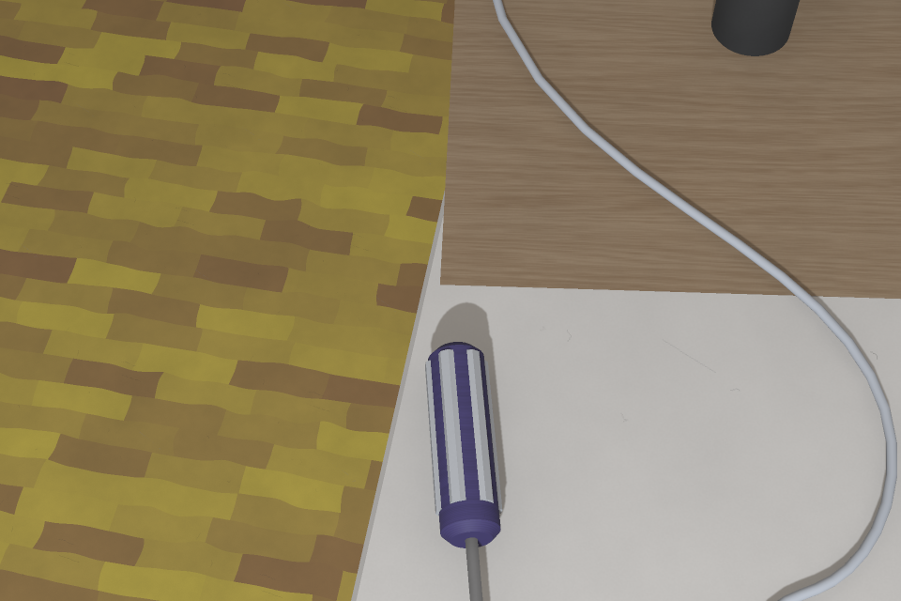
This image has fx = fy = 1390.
[request] what depth is the screwdriver near (464, 452) at
Answer in inches. Roughly is fine.
[reply] 18 inches
[request] what depth is the spot at (535, 84) at
Answer in inches. Roughly is fine.
[reply] 23 inches
[request] what depth is the spot at (839, 574) at
Answer in inches. Roughly is fine.
[reply] 18 inches
